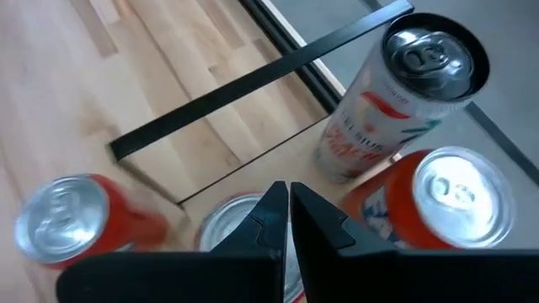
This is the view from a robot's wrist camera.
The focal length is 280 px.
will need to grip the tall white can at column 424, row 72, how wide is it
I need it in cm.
5 cm.
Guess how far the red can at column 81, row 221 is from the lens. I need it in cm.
17 cm.
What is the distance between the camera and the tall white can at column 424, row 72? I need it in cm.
13 cm.
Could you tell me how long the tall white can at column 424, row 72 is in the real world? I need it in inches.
5 in.
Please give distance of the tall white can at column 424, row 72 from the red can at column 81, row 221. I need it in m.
0.21 m.
